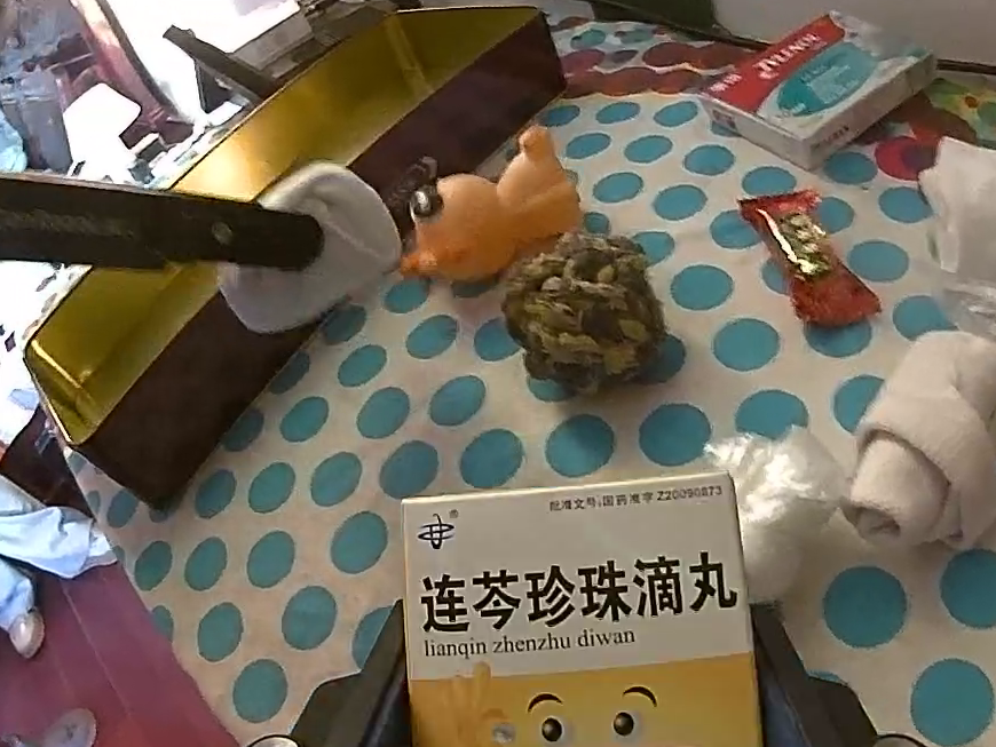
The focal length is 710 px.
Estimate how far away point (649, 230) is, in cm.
29.0
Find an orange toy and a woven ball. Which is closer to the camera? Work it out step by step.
Orange toy: at (472, 228), depth: about 26.8 cm
Woven ball: at (581, 304), depth: about 21.4 cm
Compare the depths: 21.4 < 26.8
Answer: woven ball
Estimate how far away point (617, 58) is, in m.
0.389
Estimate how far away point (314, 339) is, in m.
0.312
